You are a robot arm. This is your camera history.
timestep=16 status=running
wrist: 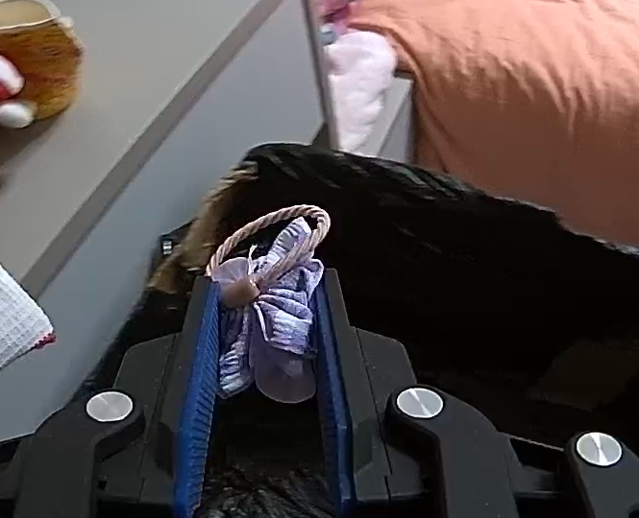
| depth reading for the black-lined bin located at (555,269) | 13 inches |
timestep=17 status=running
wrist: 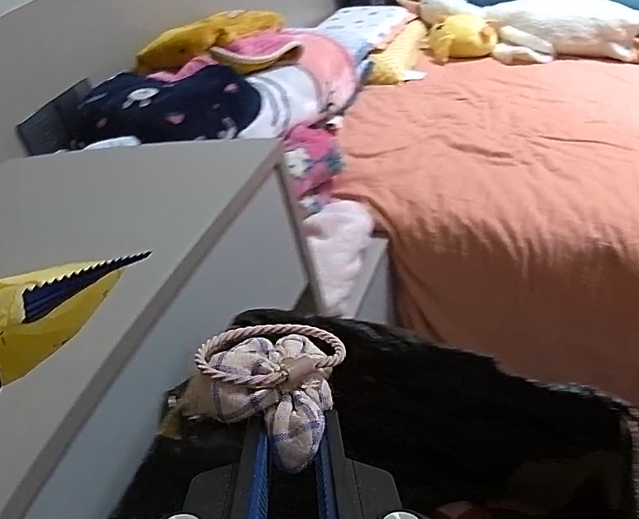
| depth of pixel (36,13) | 26 inches |
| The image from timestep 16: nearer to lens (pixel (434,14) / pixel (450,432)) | pixel (450,432) |
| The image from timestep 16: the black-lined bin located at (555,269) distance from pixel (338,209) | 5 inches |
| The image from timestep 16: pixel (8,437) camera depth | 10 inches |
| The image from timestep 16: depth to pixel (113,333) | 13 inches |
